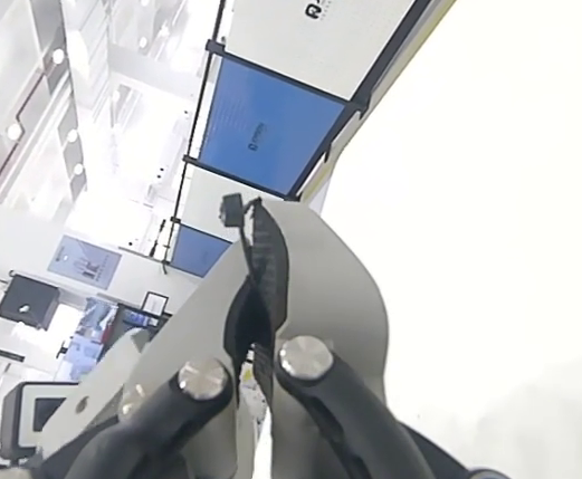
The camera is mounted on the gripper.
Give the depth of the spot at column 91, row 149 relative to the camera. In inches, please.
roughly 230.6 in
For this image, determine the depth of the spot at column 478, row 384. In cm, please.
roughly 24.5 cm
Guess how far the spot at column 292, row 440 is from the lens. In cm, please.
roughly 9.0 cm
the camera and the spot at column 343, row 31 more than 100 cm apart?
yes
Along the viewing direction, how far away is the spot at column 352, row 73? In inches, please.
roughly 101.0 in
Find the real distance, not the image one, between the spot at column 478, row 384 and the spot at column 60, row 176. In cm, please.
roughly 619.5 cm
